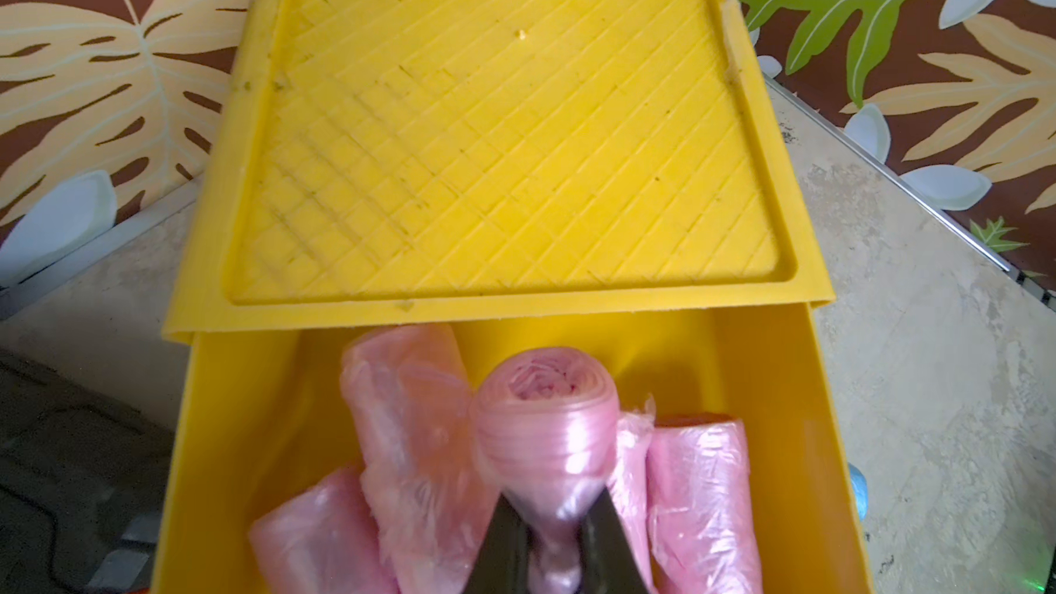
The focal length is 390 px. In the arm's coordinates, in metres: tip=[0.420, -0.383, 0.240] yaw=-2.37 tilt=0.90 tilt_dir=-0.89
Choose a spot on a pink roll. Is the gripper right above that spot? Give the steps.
Pink roll: at (313, 541)
Where the gripper would land: (557, 481)
Error right in the picture: about -0.068 m
Error up in the picture: about -0.016 m
Picture right, in the arm's axes = (cos(yaw), sin(yaw)) = (cos(-2.37), sin(-2.37)) = (-0.717, -0.697)
Picture up, in the arm's axes = (-sin(yaw), cos(yaw)) = (0.697, -0.717)
Move = error right * picture right + error up * picture up = -0.068 * (-0.717, -0.697) + (-0.016) * (0.697, -0.717) = (0.038, 0.059) m
Target = tip + move = (0.420, -0.383) + (0.038, 0.059) = (0.458, -0.324) m
Distance to move = sqrt(0.038^2 + 0.059^2) = 0.070 m
Lined up (within 0.02 m)? 0.070 >= 0.02, so no
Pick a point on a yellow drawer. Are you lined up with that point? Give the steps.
Yellow drawer: at (266, 431)
Where the gripper would land: (557, 481)
Error right in the picture: about -0.094 m
Error up in the picture: about 0.012 m
Picture right, in the arm's axes = (cos(yaw), sin(yaw)) = (cos(-2.37), sin(-2.37)) = (-0.717, -0.697)
Picture up, in the arm's axes = (-sin(yaw), cos(yaw)) = (0.697, -0.717)
Move = error right * picture right + error up * picture up = -0.094 * (-0.717, -0.697) + 0.012 * (0.697, -0.717) = (0.076, 0.057) m
Target = tip + move = (0.420, -0.383) + (0.076, 0.057) = (0.496, -0.326) m
Distance to move = sqrt(0.076^2 + 0.057^2) = 0.095 m
Lined up (within 0.02 m)? 0.095 >= 0.02, so no
